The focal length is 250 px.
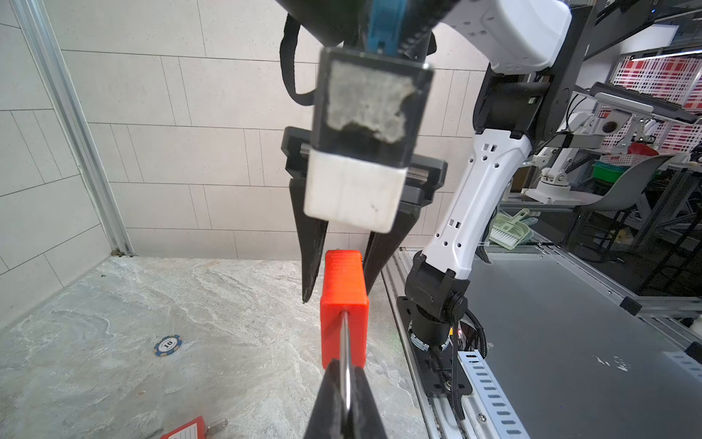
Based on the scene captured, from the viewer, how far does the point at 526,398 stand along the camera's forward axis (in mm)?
368

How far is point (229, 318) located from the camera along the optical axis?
487mm

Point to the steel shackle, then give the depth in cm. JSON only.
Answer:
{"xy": [344, 342], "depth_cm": 9.3}

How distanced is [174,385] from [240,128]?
504 mm

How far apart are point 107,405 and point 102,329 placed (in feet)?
0.554

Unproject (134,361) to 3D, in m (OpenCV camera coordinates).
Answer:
(-0.333, 0.195, 0.399)

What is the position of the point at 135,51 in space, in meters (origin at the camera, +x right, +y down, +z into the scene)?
(-0.433, -0.365, 0.523)

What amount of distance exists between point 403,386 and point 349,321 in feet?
1.142

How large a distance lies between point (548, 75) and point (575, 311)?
493 mm

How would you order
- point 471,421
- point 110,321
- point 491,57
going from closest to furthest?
point 491,57 → point 471,421 → point 110,321

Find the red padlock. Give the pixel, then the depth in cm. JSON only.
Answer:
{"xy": [338, 281], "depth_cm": 11.6}

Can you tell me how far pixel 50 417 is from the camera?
1.066 feet

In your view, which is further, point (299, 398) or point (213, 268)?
point (213, 268)

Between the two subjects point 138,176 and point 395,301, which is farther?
point 138,176

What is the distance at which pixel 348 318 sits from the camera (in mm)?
103

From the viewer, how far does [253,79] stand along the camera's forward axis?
553mm

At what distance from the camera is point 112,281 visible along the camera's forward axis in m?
0.567

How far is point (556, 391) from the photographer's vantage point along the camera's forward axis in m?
0.378

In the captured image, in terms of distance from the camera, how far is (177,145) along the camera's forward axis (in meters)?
0.605
